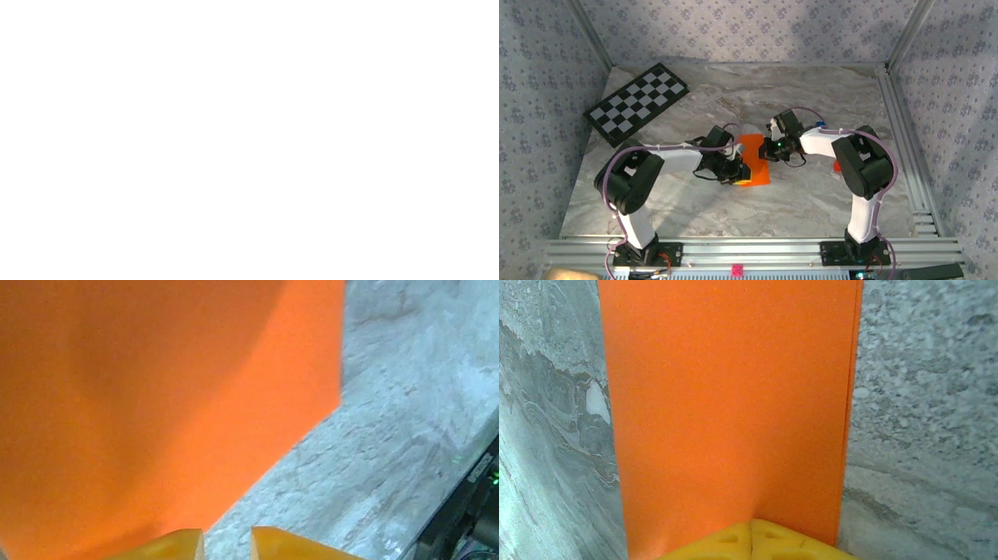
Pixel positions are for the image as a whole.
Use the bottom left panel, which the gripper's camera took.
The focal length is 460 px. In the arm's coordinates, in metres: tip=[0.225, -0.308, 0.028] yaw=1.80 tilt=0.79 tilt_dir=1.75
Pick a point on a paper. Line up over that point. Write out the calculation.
Paper: pixel (108, 321)
Going straight down, the gripper lands at: (170, 509)
Error right in the picture ≈ -0.010 m
Error up in the picture ≈ 0.049 m
Picture right, in the arm's axes = (cos(yaw), sin(yaw)) = (cos(1.80), sin(1.80)) = (-0.227, 0.974)
Picture up, in the arm's axes = (-sin(yaw), cos(yaw)) = (-0.974, -0.227)
Move = error right · picture right + error up · picture up = -0.010 · (-0.227, 0.974) + 0.049 · (-0.974, -0.227) = (-0.045, -0.021) m
Target = tip + move = (0.225, -0.308) + (-0.045, -0.021) = (0.180, -0.329) m
Distance to move = √((-0.045)² + (-0.021)²) = 0.050 m
Lined up before the move (within 0.02 m)? 0.050 ≥ 0.02, so no
